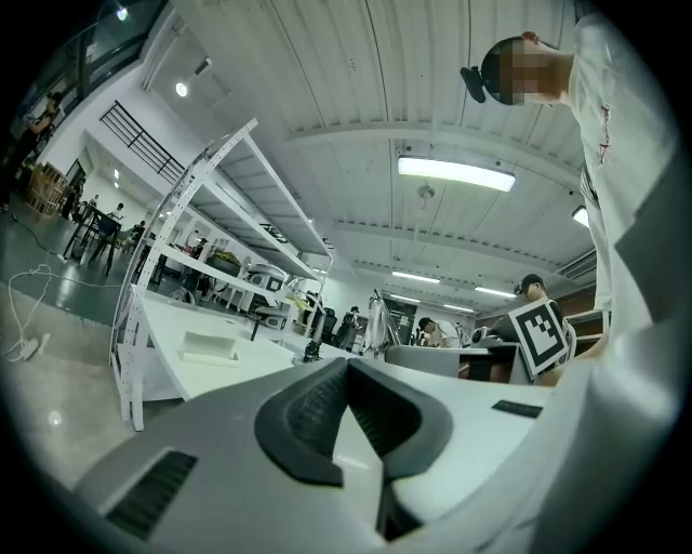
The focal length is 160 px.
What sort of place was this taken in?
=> A large indoor workshop or warehouse-like space
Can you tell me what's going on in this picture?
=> A fisheye view past a gripper's dark fingers shows a bright, high-ceilinged workspace with white metal shelving, tables and several people, including one in a light top standing close by on the right.
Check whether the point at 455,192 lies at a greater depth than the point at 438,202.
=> No.
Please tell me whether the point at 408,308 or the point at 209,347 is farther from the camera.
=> The point at 408,308.
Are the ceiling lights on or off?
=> The ceiling lights are on.
